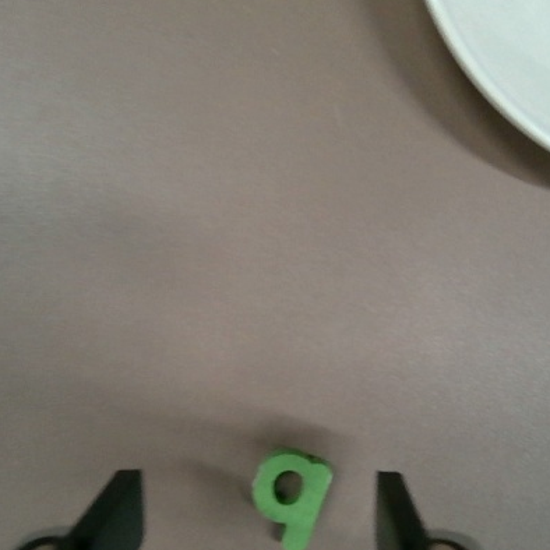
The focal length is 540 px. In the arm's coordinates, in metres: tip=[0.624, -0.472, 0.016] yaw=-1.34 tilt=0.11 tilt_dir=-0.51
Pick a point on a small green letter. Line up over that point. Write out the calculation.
Small green letter: pixel (292, 511)
Spot straight below the gripper: (257, 497)
Offset right in the image ≈ 0.011 m
Offset up in the image ≈ -0.005 m
Image right, in the arm's axes = (cos(yaw), sin(yaw)) = (cos(-1.34), sin(-1.34)) = (0.229, -0.973)
Image up, in the arm's axes = (-sin(yaw), cos(yaw)) = (0.973, 0.229)
Move = offset right · image right + offset up · image up = 0.011 · (0.229, -0.973) + (-0.005) · (0.973, 0.229) = (-0.002, -0.012) m
Target = tip + move = (0.624, -0.472) + (-0.002, -0.012) = (0.622, -0.484) m
Length of the move = √((-0.002)² + (-0.012)²) = 0.012 m
Already lined up (within 0.02 m)? 0.012 < 0.02, so yes
